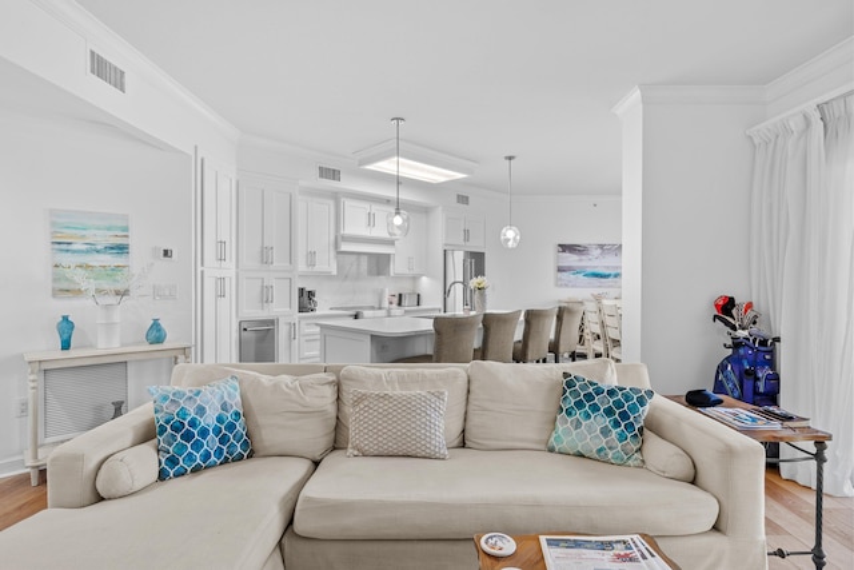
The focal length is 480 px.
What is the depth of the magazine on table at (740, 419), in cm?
210.8
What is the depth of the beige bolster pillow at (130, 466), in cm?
177.3
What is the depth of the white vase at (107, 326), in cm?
347.3
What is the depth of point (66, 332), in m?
3.320
